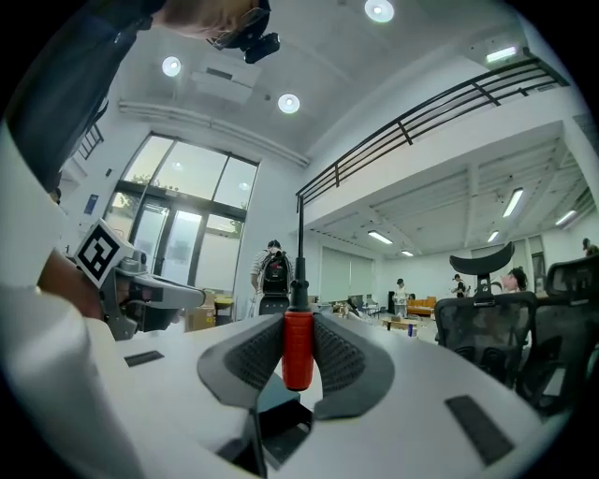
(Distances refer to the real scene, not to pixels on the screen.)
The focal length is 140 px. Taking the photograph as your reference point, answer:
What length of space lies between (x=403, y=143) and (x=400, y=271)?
19.187 ft

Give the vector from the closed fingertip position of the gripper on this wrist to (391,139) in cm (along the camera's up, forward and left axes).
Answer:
(179.3, 175.2, -158.2)

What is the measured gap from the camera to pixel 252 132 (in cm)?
333.0

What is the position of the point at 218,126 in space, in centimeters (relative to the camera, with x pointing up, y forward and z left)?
(321.2, 298.7, 227.1)

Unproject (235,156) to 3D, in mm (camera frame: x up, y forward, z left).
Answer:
(2550, 3669, 1934)

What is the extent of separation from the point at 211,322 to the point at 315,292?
2969 mm

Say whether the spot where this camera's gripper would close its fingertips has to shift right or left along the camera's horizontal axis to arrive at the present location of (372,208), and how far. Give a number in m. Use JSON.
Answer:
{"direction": "right", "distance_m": 1.541}

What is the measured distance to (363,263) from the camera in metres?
5.98

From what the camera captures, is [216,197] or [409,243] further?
[409,243]

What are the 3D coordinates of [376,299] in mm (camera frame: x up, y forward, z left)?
(-2806, 5996, -3684)

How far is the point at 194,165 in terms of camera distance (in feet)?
9.92

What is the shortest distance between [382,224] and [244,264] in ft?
11.54

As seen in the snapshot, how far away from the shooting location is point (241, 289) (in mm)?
3087

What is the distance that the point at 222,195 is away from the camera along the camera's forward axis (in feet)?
11.01

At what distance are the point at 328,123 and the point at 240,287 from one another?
4.95 m

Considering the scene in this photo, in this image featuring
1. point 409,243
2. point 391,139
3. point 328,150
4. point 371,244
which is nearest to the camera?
point 391,139

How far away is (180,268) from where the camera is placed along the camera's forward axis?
105.23 inches

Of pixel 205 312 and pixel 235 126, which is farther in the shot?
pixel 235 126

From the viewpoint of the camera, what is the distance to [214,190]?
10.707 ft

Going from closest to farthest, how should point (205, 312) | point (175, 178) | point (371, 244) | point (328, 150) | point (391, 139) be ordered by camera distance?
point (391, 139), point (205, 312), point (175, 178), point (328, 150), point (371, 244)

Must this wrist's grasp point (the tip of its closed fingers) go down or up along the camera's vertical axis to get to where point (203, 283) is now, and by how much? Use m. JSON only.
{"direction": "down", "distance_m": 0.930}

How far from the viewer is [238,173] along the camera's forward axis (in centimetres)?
366.9

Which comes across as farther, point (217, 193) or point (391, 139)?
point (217, 193)

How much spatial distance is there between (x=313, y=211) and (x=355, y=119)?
2.73 m

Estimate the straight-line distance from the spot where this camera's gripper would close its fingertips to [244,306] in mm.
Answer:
3533

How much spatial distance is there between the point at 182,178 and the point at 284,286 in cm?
379.2

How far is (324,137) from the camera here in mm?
3501
